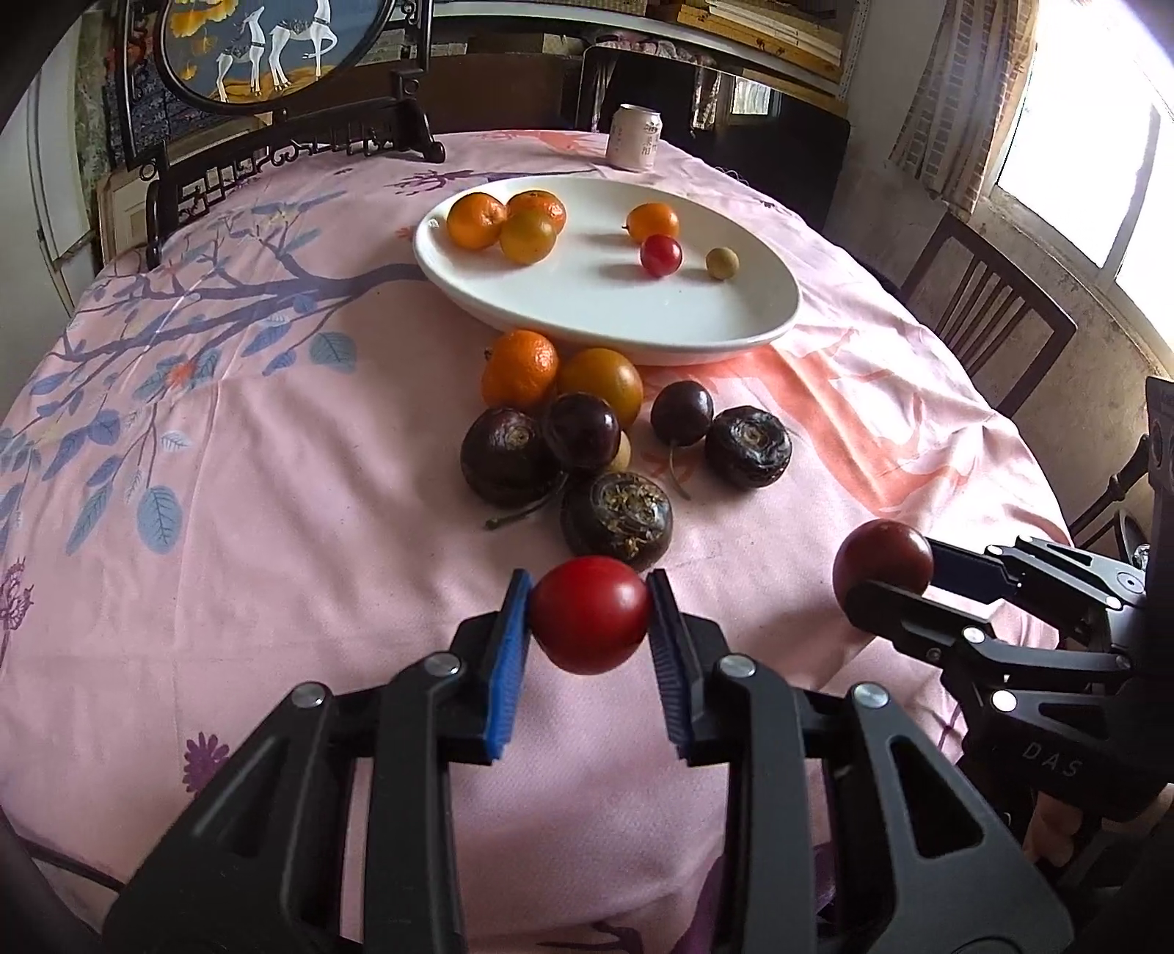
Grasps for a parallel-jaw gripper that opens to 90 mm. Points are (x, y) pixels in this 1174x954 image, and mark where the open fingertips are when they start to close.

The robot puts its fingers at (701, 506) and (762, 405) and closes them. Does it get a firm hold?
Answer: Yes

